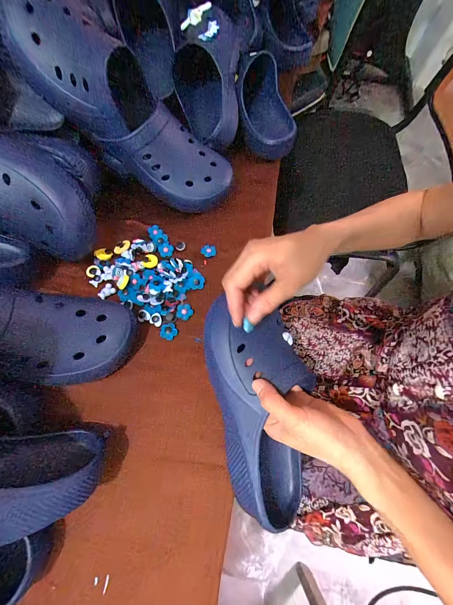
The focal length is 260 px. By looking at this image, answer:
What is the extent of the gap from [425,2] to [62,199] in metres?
1.966

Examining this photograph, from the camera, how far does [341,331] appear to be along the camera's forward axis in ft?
1.470

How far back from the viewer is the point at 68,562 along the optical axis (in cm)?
30.5

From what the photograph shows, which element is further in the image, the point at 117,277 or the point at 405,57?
the point at 405,57

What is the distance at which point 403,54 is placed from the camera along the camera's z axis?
59.12 inches

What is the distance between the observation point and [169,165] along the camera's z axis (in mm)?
402

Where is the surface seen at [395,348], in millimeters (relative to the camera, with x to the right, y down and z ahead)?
(213, 58, 329)

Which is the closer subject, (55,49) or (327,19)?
(55,49)

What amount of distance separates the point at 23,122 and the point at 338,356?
2.007 feet

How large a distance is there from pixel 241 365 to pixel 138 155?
0.342 m

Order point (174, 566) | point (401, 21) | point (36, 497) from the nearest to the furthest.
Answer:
point (36, 497)
point (174, 566)
point (401, 21)

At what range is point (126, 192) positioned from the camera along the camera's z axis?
0.436 metres

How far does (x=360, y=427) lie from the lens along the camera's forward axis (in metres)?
0.255

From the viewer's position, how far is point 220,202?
452 millimetres

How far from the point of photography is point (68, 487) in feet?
0.880

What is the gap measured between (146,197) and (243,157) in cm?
23.4

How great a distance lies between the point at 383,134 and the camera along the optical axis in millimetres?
861

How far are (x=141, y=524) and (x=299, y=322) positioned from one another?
1.221 ft

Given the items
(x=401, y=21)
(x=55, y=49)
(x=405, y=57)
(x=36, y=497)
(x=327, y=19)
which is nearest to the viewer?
(x=36, y=497)

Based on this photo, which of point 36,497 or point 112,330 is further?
point 112,330

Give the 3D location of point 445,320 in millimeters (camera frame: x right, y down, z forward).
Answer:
(216, 17, 256)

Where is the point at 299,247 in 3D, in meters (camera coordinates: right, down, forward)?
(0.074, -0.056, 0.264)

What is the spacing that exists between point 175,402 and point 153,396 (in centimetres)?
3.3
